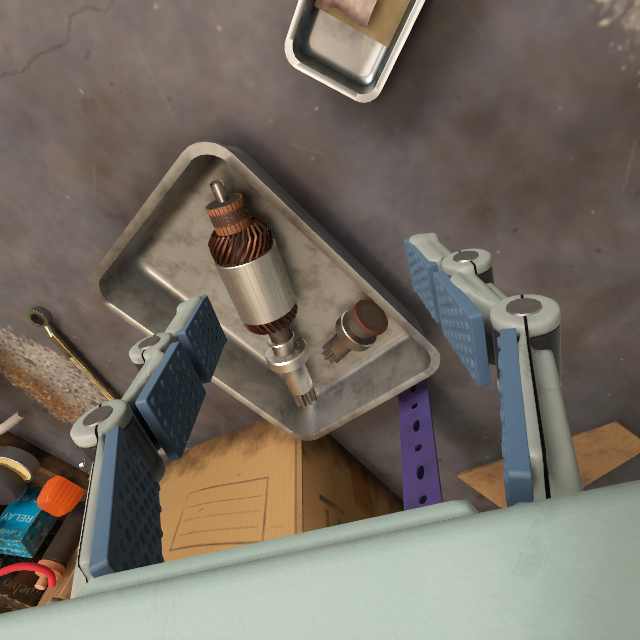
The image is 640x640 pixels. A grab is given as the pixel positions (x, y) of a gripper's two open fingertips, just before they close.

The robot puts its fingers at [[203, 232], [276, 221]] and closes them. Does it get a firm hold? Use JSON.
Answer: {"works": true}

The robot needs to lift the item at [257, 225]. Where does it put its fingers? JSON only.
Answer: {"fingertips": [[214, 263], [291, 246]]}

